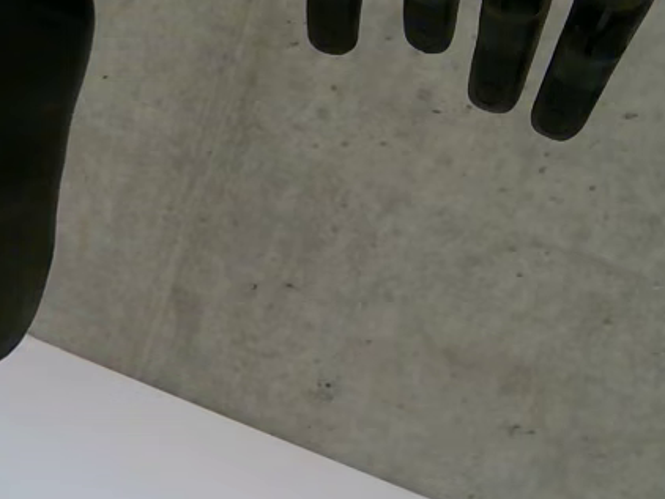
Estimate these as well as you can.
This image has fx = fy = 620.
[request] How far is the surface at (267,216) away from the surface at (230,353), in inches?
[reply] About 6.3 inches.
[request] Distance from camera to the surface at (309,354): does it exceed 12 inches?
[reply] Yes.
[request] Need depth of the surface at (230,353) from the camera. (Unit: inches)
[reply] About 27.2 inches.
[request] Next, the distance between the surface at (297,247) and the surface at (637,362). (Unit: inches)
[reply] About 14.5 inches.
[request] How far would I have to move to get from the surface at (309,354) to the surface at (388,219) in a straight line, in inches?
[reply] About 6.7 inches.
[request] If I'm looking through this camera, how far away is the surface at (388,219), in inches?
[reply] About 25.8 inches.
